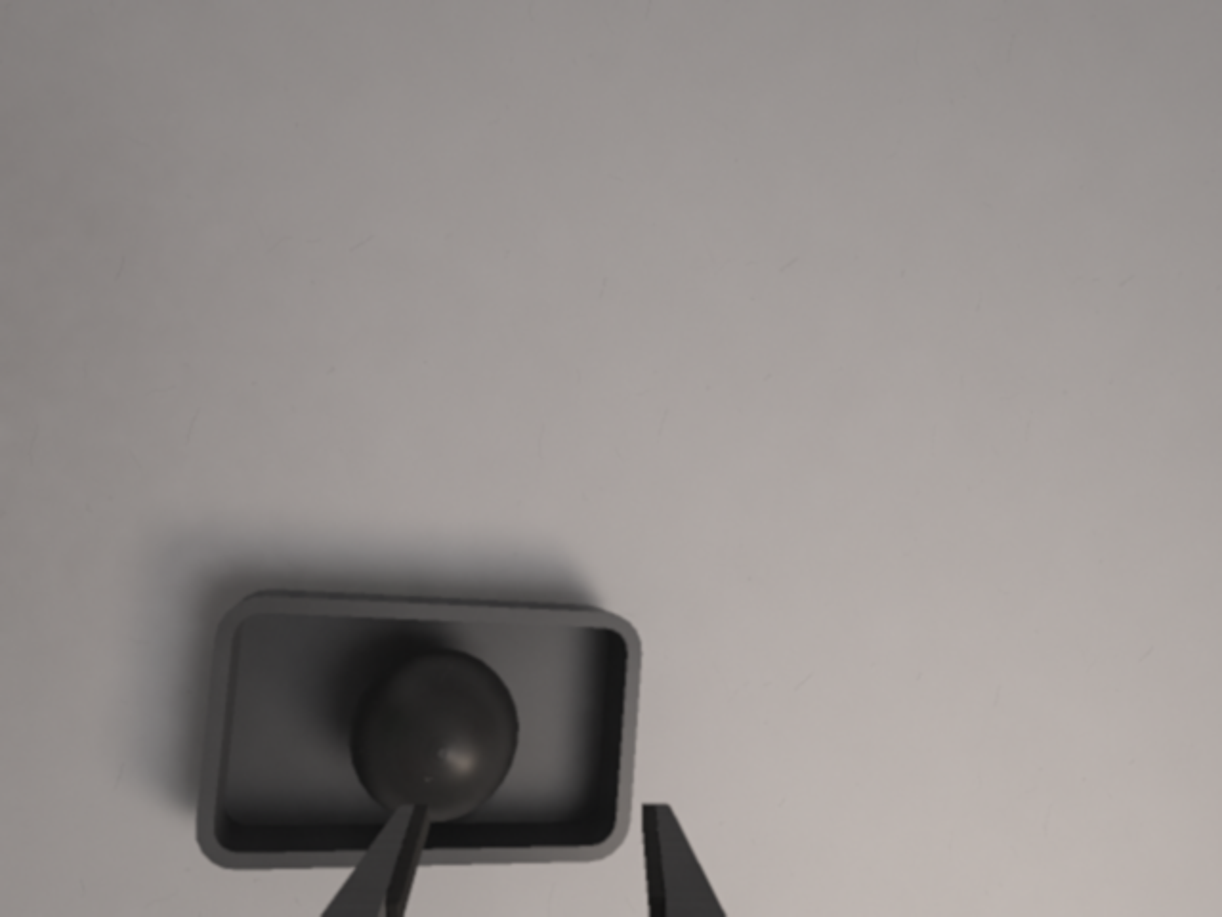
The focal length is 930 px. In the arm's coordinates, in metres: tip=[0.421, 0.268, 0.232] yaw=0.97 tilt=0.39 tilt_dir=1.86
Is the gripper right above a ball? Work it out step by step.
Ball: pixel (434, 732)
Where the gripper would land: (425, 630)
Gap right in the image: about 0.000 m
Gap up in the image: about -0.029 m
Image right, in the arm's axes = (cos(yaw), sin(yaw)) = (cos(0.97), sin(0.97)) = (0.565, 0.825)
Image up, in the arm's axes = (-sin(yaw), cos(yaw)) = (-0.825, 0.565)
Move = gap right * image right + gap up * image up = 0.000 * (0.565, 0.825) + (-0.029) * (-0.825, 0.565) = (0.024, -0.016) m
Goal = tip + move = (0.421, 0.268) + (0.024, -0.016) = (0.445, 0.252) m
Length of the move = sqrt(0.024^2 + (-0.016)^2) = 0.029 m
Lined up (within 0.02 m)? 0.029 >= 0.02, so no
